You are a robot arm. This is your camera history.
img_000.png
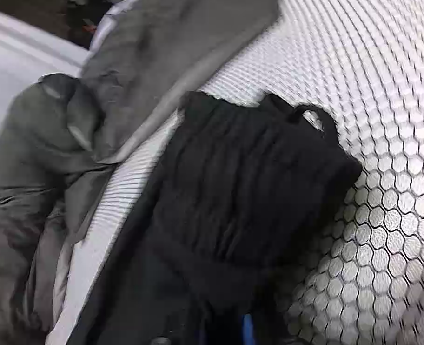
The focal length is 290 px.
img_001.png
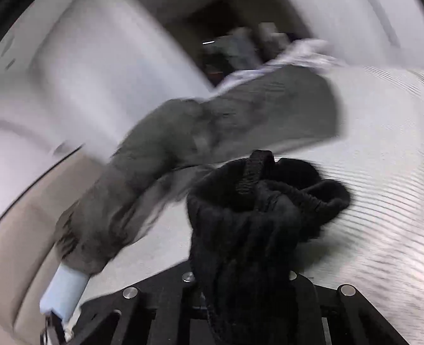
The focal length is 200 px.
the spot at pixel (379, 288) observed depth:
11 cm
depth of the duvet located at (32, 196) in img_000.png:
66 cm
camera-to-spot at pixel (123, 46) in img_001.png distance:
137 cm
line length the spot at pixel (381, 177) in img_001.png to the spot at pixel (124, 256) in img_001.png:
81 cm
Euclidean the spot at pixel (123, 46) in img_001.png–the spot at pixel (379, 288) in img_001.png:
203 cm
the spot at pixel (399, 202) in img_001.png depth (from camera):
16 cm
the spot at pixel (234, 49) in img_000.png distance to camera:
34 cm
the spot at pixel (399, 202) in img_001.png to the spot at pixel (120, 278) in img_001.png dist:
75 cm
